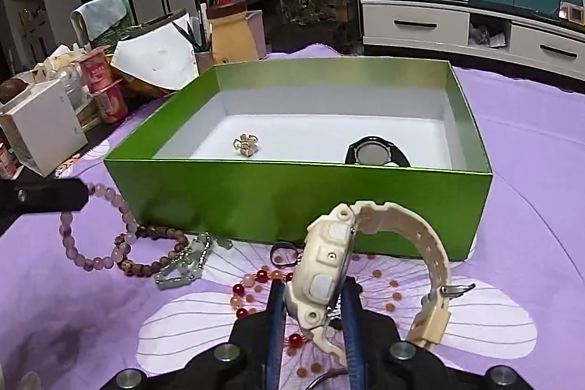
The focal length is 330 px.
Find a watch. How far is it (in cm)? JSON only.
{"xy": [373, 149], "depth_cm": 27.3}
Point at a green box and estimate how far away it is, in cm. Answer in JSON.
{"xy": [229, 195], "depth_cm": 21.3}
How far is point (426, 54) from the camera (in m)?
1.657
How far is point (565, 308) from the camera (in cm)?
16.6
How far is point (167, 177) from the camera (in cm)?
21.5
